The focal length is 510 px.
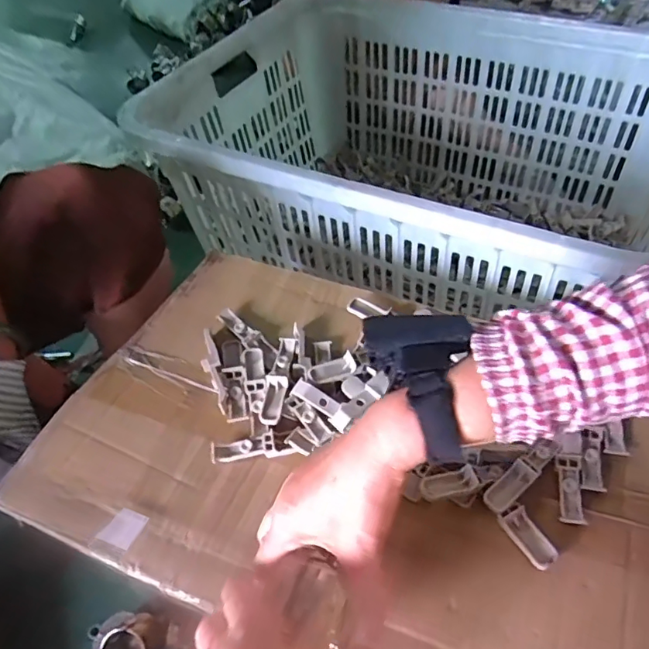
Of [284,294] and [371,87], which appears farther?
[371,87]

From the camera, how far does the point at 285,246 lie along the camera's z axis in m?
0.799

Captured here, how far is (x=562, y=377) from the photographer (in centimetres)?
28.7

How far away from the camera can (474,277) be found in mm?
645

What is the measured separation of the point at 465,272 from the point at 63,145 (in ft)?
3.663

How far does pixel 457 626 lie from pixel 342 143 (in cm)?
105.5

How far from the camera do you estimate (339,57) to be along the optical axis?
1072mm

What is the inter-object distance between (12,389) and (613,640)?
619 mm

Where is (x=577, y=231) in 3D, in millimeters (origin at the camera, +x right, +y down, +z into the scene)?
(510, -186, 998)

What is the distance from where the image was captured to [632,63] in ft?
2.645

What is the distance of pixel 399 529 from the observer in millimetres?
414

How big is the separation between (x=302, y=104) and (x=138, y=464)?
86.4 centimetres

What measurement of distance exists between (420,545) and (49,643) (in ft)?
2.009

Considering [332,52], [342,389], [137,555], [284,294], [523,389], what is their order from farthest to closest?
[332,52]
[284,294]
[342,389]
[137,555]
[523,389]

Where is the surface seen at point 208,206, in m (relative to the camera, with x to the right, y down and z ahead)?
(-0.182, -0.186, 0.842)

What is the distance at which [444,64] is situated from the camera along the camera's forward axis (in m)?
0.980

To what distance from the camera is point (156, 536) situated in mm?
435

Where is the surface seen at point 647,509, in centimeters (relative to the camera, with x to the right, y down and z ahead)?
(26.8, 15.3, 39.1)

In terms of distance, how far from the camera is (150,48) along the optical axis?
2.000 meters

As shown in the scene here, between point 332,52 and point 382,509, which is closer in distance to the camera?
point 382,509

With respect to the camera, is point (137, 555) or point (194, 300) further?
point (194, 300)

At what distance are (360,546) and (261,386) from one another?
0.235 meters

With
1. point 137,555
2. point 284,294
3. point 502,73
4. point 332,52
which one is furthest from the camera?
point 332,52
